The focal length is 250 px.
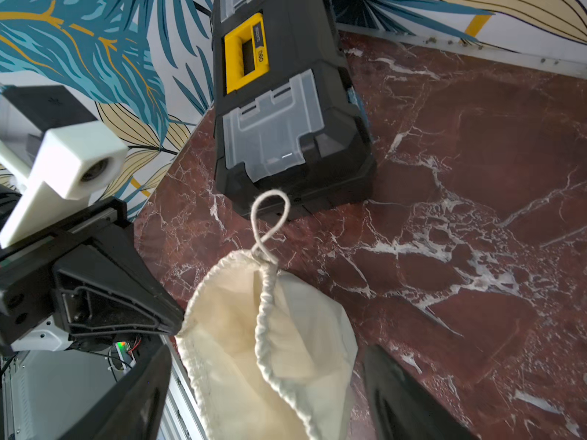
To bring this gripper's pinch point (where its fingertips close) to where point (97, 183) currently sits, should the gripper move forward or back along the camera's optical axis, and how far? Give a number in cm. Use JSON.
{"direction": "forward", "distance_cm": 3.1}

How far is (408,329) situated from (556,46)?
0.411 m

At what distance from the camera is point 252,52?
0.363m

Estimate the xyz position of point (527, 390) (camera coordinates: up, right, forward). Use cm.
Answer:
(-17.1, 24.8, 30.1)

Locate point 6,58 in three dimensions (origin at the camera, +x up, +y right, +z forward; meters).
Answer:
(0.271, -0.516, 0.381)

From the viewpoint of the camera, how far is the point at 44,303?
0.139 m

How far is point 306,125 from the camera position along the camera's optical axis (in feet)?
0.910

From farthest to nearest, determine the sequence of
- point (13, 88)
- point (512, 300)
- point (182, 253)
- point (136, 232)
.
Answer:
1. point (136, 232)
2. point (182, 253)
3. point (512, 300)
4. point (13, 88)

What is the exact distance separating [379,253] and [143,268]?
0.326m

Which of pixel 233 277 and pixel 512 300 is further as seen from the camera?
pixel 512 300

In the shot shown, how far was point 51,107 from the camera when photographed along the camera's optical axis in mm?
104

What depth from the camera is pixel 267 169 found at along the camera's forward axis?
294 millimetres

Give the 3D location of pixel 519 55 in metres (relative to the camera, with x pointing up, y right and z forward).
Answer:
(0.227, 0.330, 0.404)

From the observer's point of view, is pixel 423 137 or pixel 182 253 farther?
pixel 182 253

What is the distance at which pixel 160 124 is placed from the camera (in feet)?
2.094

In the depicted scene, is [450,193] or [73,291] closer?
[73,291]

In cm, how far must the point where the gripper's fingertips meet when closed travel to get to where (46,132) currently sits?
13.3

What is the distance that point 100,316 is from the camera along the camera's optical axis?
0.161 m

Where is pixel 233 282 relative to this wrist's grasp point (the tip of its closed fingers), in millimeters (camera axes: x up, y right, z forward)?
(9, -31, 72)

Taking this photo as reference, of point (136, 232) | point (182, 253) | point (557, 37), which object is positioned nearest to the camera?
point (557, 37)

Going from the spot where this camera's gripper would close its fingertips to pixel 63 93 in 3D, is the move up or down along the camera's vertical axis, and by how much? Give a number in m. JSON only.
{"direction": "up", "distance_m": 0.110}

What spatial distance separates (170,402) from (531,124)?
71.0 centimetres

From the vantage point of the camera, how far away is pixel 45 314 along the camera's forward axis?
0.471 feet

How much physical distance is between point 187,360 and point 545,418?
14.51 inches

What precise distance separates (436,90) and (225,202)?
42.6 centimetres

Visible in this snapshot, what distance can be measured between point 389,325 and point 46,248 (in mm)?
380

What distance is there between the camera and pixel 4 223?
0.142 meters
